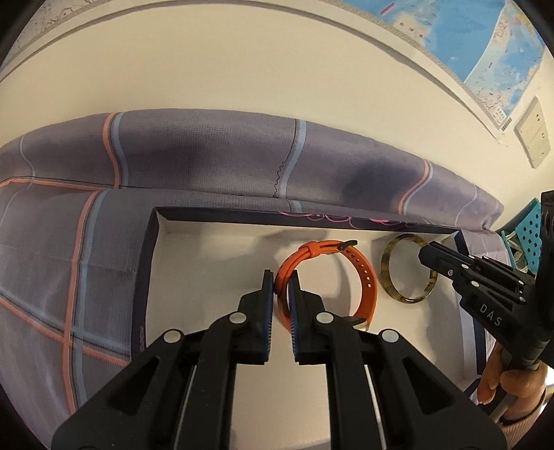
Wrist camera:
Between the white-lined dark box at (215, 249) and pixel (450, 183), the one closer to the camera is the white-lined dark box at (215, 249).
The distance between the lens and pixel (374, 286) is 127 millimetres.
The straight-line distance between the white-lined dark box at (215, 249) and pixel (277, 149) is 97 millimetres.
